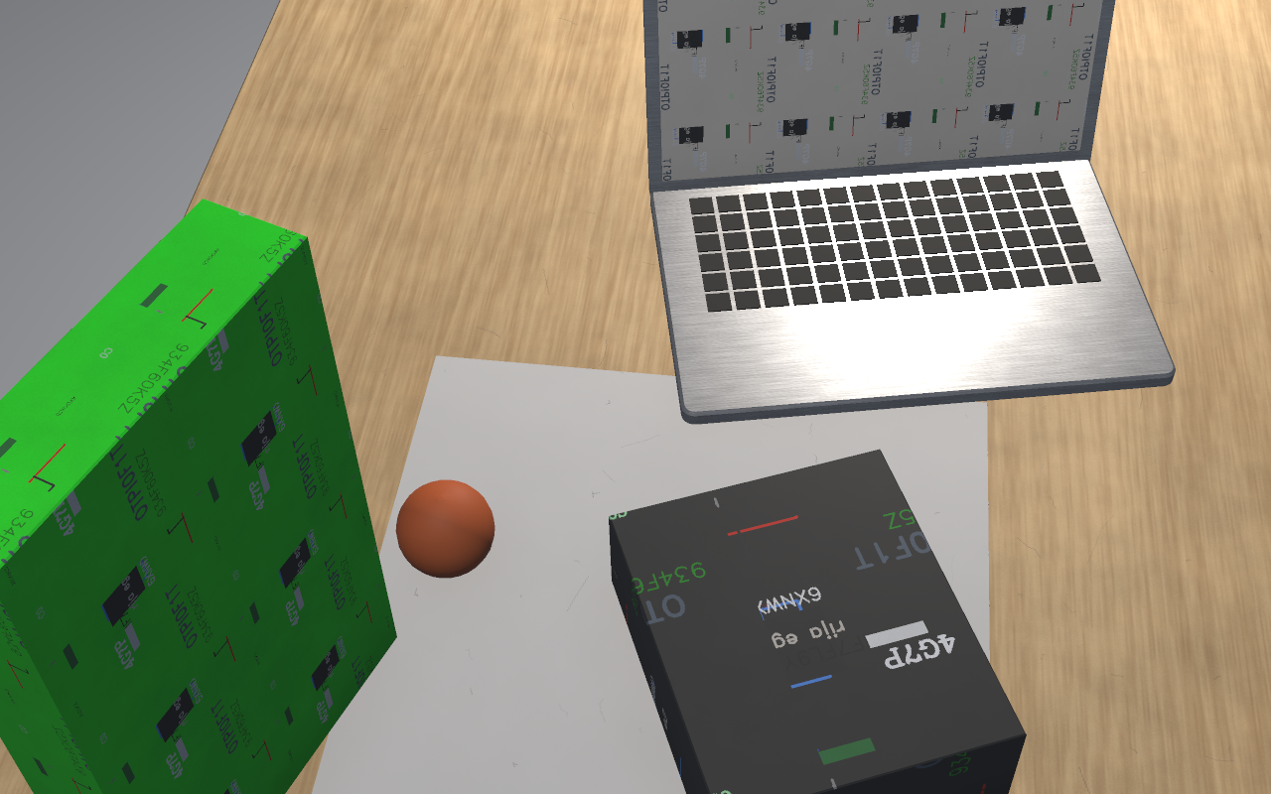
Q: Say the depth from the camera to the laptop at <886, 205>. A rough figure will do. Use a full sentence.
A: Measured from the camera, the laptop at <886, 205> is 117 cm away.
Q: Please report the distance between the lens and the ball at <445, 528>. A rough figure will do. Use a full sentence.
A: The scene depth at the ball at <445, 528> is 94 cm.
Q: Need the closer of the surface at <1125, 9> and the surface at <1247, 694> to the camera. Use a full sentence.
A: Of the surface at <1247, 694> and the surface at <1125, 9>, the one nearer the lens is the surface at <1247, 694>.
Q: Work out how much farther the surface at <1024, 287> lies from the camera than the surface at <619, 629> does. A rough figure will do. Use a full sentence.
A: With the surface at <619, 629> set to zero depth, the surface at <1024, 287> sits at 16 cm.
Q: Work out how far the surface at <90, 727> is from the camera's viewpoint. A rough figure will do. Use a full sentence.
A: In camera coordinates, the surface at <90, 727> has a depth of 70 cm.
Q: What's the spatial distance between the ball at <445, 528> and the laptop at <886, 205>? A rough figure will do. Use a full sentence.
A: The estimated distance from the laptop at <886, 205> to the ball at <445, 528> is 42 cm.
